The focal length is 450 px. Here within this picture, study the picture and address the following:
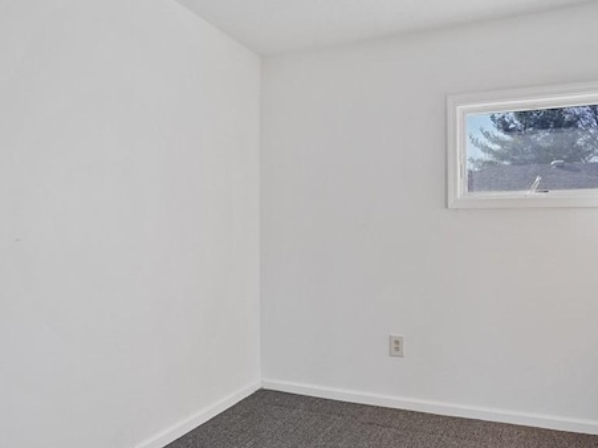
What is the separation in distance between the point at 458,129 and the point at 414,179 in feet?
1.26

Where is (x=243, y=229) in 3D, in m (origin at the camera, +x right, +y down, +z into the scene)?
(-0.36, 0.04, 3.02)

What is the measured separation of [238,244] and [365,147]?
102cm

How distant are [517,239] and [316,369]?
1521 mm

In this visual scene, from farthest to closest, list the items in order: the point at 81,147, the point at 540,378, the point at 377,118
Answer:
the point at 377,118 > the point at 540,378 > the point at 81,147

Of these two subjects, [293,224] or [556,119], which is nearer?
[556,119]

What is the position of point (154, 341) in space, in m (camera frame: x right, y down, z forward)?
(-0.72, 0.59, 2.35)

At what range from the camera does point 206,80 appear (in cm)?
272

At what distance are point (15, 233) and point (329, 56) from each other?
6.77ft

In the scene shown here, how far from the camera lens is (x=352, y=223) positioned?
288cm

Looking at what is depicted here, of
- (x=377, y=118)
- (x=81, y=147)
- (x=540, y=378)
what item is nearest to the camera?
(x=81, y=147)

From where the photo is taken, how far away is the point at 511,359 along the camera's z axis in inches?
96.3

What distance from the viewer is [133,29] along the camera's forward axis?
2259mm

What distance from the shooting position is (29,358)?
5.91 ft

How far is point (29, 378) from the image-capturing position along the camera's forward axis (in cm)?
180

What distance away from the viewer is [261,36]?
2874 mm

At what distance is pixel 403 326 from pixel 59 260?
1862 millimetres

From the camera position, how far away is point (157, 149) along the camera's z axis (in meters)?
2.38

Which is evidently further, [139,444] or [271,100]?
[271,100]

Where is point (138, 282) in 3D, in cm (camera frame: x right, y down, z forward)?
(-76, 29, 226)

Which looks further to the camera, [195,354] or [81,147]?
[195,354]

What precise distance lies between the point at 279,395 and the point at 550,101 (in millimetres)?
2430

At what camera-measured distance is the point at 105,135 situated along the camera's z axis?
212 centimetres
